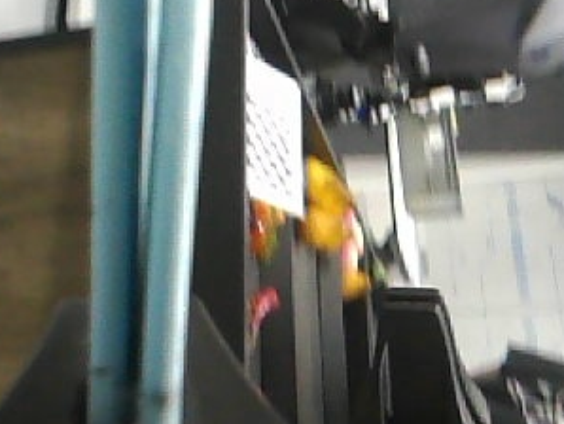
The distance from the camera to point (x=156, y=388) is 9.1 cm.
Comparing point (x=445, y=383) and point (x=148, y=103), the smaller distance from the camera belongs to point (x=148, y=103).
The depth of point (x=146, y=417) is 8.8 cm.
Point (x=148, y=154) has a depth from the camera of 8.4 cm.
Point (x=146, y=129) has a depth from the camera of 8.3 cm.
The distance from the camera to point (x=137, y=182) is 8.5 cm.
